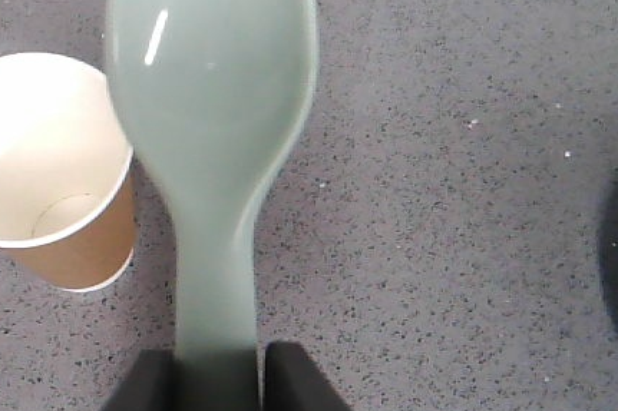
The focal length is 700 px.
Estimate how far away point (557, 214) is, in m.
0.417
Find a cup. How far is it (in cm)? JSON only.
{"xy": [25, 152], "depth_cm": 36.3}
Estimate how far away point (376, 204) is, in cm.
42.1
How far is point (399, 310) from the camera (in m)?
0.397
